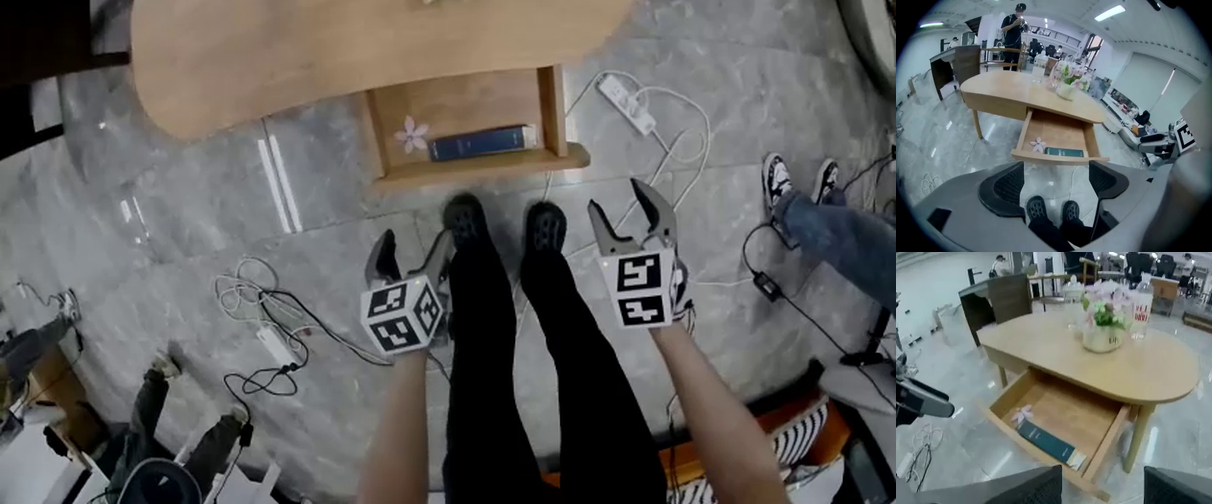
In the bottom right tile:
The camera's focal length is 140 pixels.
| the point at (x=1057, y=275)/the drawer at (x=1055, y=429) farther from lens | point at (x=1057, y=275) |
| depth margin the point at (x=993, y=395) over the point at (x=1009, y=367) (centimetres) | 45.8 |
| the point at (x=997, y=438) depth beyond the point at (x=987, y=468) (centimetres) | 13.7 |
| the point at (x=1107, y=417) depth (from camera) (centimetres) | 35.5 |
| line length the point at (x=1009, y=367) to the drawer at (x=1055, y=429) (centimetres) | 38.9 |
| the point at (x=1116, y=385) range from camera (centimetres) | 29.3 |
